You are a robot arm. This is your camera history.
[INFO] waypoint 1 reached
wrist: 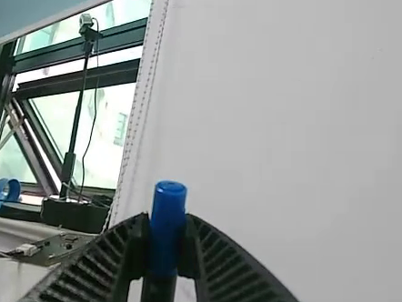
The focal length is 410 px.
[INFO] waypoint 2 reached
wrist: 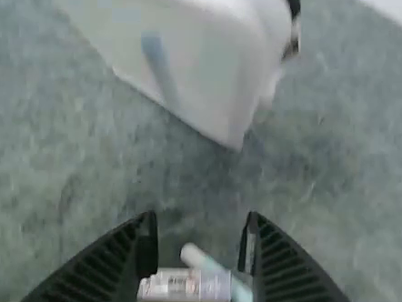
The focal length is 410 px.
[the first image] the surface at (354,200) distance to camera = 0.48 metres
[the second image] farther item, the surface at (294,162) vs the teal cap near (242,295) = The surface at (294,162)
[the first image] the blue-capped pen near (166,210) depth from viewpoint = 0.12 metres
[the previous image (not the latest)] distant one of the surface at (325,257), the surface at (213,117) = The surface at (213,117)
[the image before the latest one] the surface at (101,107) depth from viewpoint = 1.14 metres
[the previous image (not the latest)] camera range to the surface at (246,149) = 0.58 metres
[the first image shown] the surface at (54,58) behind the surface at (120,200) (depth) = 0.62 metres
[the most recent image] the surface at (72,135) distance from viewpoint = 0.30 metres
